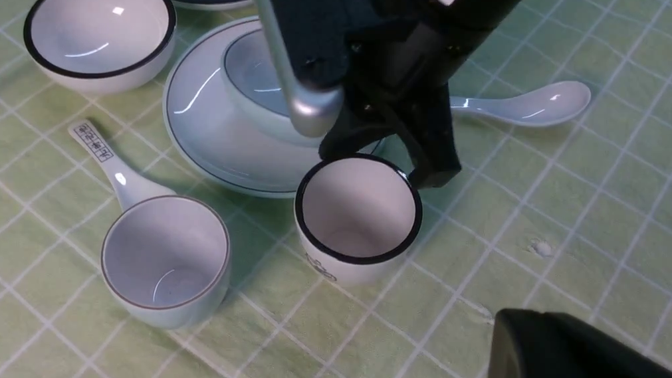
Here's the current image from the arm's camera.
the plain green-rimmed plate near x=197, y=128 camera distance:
18 in
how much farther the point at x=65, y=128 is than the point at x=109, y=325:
3 in
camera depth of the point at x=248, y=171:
18 in
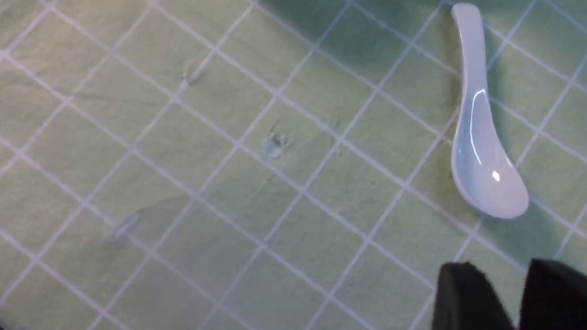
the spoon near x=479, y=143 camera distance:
12 in
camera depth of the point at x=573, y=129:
13 in
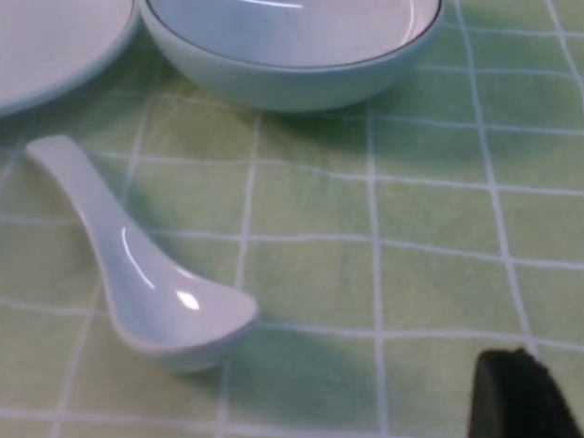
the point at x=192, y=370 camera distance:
11 in
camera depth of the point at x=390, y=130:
14 in
